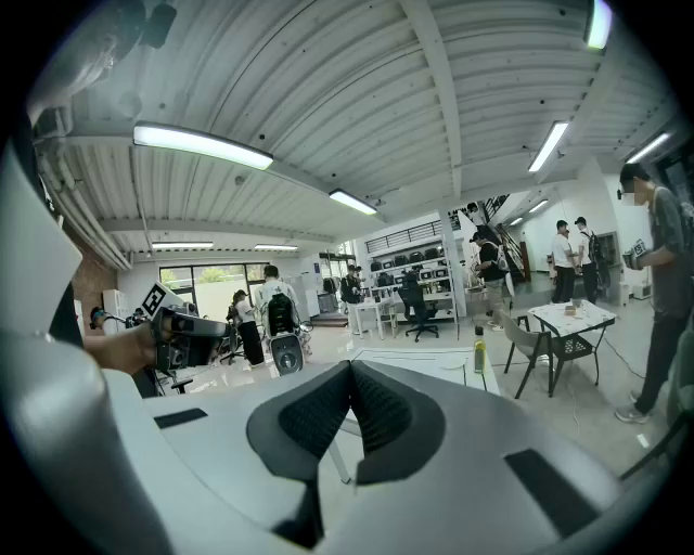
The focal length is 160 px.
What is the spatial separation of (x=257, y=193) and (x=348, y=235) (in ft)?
10.153

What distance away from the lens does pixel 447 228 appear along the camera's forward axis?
3605 mm

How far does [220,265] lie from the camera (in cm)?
427.8

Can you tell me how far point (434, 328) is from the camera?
316.2cm

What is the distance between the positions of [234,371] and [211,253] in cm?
339.7

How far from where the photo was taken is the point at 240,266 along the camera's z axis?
186.36 inches

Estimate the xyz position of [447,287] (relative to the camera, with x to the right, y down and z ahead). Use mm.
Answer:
(2396, 267, 3675)

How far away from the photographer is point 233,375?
8.019 feet

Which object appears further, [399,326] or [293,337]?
[399,326]

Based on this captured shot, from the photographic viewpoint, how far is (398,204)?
149.60 inches

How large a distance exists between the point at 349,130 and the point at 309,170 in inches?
33.45

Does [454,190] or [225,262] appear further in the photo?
[225,262]

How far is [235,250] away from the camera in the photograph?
4.429 metres

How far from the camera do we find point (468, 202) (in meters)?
3.286

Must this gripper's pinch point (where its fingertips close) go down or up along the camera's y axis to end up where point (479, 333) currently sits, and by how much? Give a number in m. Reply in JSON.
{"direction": "down", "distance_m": 0.187}

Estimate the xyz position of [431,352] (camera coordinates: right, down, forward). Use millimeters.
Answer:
(473, 440, 847)

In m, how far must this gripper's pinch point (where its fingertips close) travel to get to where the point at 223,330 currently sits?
0.242

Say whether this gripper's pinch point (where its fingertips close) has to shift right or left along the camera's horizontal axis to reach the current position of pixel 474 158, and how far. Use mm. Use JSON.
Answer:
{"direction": "right", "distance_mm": 2183}

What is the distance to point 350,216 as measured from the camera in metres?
3.985

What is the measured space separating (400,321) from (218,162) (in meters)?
4.664

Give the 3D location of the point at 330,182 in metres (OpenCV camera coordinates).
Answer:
(-0.319, -1.586, 2.536)

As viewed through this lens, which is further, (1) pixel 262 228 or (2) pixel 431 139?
(1) pixel 262 228

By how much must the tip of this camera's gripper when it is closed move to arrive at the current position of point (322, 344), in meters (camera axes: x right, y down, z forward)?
(-0.610, 1.511, 3.531)

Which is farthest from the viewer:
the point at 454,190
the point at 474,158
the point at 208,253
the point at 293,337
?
the point at 208,253

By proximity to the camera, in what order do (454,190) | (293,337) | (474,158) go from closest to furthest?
(293,337)
(474,158)
(454,190)

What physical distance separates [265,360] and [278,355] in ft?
7.134

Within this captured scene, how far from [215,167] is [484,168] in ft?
14.635
